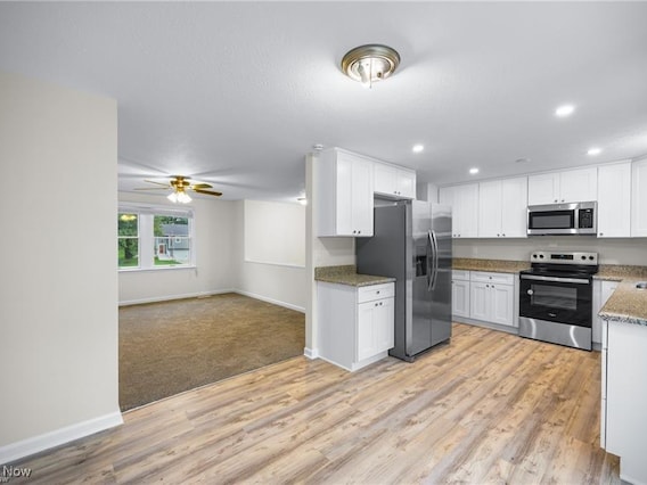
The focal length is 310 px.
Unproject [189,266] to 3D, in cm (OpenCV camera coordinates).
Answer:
(-310, 57, 732)

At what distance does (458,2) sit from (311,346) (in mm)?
3256

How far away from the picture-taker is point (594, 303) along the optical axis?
368 centimetres

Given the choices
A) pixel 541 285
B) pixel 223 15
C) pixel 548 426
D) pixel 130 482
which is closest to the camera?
pixel 223 15

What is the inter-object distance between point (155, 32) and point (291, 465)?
2480 millimetres

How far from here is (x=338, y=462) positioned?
74.6 inches

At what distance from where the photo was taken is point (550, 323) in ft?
12.9

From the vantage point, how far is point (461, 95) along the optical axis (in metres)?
2.11

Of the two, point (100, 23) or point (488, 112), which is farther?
point (488, 112)

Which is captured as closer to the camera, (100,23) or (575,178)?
(100,23)

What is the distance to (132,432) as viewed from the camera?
88.2 inches

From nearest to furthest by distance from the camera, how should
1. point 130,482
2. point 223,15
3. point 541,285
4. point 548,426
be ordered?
point 223,15, point 130,482, point 548,426, point 541,285

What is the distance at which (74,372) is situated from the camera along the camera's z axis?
85.1 inches

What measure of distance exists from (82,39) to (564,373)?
4.56 meters

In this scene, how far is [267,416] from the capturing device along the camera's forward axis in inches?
94.9

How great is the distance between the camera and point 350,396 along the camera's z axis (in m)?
2.69

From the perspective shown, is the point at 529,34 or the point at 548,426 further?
the point at 548,426

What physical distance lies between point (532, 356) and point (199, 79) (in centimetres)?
424

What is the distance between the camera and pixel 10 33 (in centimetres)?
158

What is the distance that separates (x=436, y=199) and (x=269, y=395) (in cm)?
421

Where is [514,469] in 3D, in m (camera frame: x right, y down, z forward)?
(1.13, 1.35, 1.80)

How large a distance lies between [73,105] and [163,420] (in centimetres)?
234

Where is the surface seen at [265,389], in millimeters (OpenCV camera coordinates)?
(-516, 1339, 2827)
